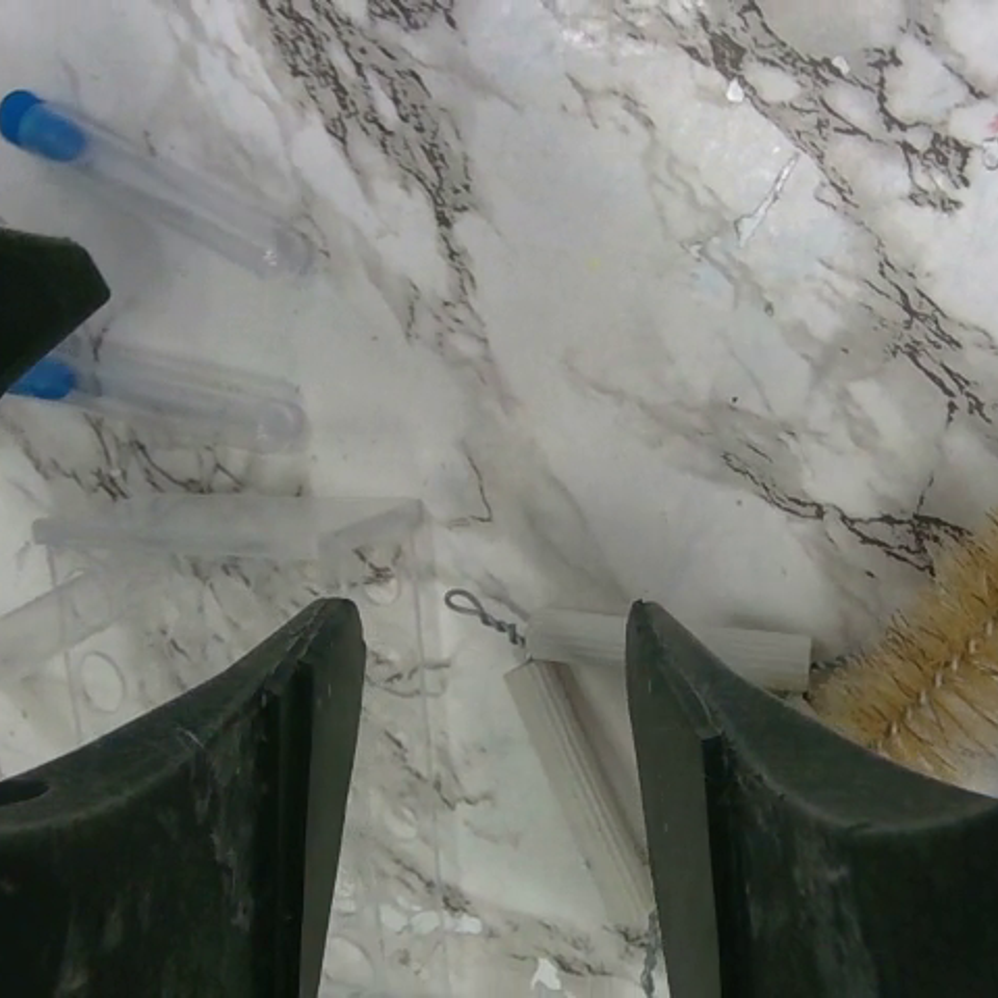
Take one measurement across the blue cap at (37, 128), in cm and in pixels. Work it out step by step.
Real size: about 2.1 cm
Edges: (1, 103), (78, 156)
Apparent size = sqrt((78 - 1)^2 + (156 - 103)^2) = 93 px
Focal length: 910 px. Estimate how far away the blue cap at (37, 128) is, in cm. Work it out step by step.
Distance from the camera = focal length * real size / apparent size = 910 * 2.1 / 93 = 20.5 cm
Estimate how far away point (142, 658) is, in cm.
23.6
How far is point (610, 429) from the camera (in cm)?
17.7
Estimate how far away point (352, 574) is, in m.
0.206
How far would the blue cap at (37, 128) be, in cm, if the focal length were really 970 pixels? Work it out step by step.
Distance from the camera = focal length * real size / apparent size = 970 * 2.1 / 93 = 21.9 cm
